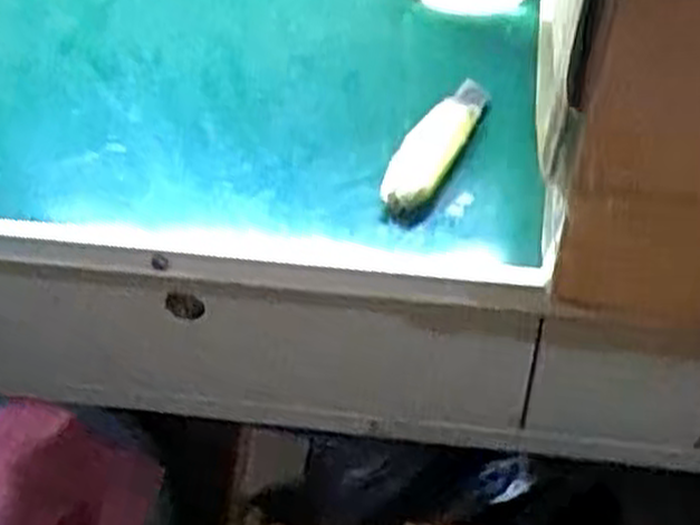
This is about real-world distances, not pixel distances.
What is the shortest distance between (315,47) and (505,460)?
1.357ft

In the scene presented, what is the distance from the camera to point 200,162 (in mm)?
478

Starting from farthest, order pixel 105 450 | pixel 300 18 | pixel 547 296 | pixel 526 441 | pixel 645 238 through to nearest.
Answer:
pixel 105 450 → pixel 300 18 → pixel 526 441 → pixel 547 296 → pixel 645 238

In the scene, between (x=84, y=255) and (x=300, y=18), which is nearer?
(x=84, y=255)

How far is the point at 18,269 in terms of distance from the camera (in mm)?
497

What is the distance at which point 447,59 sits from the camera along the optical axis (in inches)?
21.36

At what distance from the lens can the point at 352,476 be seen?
85.4cm

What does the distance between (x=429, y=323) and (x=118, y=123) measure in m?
0.199

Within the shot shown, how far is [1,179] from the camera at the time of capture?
1.543ft

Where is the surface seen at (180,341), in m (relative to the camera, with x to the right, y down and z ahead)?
(-0.095, 0.044, 0.516)

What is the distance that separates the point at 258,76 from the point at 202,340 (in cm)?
15.7

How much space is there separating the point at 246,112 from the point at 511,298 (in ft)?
0.615

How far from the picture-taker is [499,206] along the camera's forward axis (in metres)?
0.443

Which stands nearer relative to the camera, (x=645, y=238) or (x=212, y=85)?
(x=645, y=238)

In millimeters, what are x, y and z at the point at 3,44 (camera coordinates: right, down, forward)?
(-217, -137, 582)

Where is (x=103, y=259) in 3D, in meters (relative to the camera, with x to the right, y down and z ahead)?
(-0.118, -0.001, 0.441)

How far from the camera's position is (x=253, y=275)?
43.2 cm

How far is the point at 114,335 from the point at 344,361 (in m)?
0.132

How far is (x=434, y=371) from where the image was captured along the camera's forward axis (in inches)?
19.59

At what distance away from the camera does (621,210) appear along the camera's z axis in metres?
0.350

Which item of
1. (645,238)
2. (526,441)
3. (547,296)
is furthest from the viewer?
(526,441)

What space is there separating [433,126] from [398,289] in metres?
0.101

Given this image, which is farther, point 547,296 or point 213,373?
point 213,373
